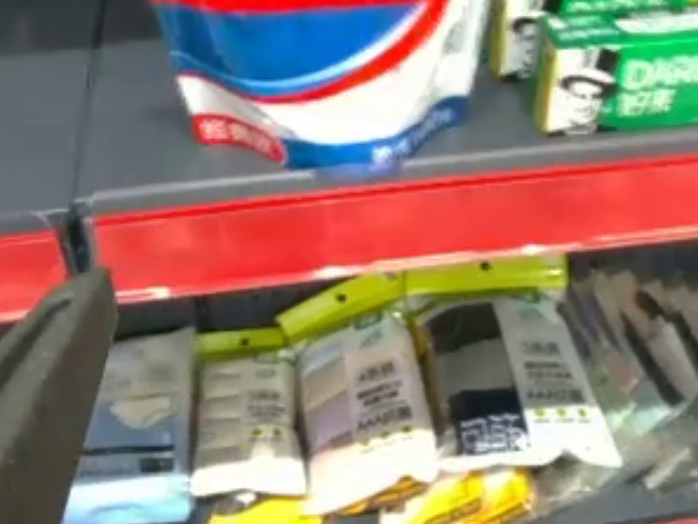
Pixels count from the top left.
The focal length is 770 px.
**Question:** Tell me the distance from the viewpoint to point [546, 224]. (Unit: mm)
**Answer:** 351 mm

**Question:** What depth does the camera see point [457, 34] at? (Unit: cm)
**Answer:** 32.3 cm

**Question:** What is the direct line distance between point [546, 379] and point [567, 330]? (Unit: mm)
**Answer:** 76 mm

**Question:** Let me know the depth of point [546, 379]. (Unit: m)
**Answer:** 0.669 m

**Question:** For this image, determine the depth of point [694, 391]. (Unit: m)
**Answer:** 0.746 m

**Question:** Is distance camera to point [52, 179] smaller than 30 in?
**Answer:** yep

